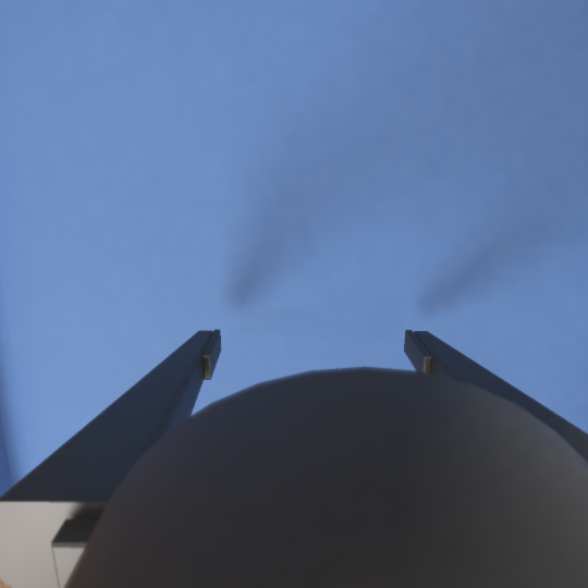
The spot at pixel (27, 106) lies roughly 13.8 cm from the fingertips.
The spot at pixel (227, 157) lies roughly 7.6 cm from the fingertips.
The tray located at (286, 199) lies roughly 5.5 cm from the fingertips.
